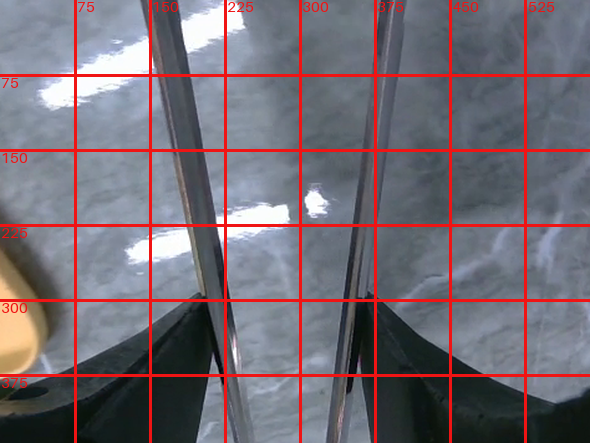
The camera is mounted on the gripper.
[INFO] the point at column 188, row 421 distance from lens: 12 centimeters
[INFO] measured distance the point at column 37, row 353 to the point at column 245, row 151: 14 centimeters
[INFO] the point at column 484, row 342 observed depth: 19 centimeters
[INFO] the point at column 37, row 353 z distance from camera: 22 centimeters
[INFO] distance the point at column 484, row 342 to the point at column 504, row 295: 2 centimeters
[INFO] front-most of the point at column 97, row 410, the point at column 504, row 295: The point at column 97, row 410
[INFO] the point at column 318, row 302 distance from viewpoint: 19 centimeters
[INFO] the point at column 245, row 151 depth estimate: 17 centimeters
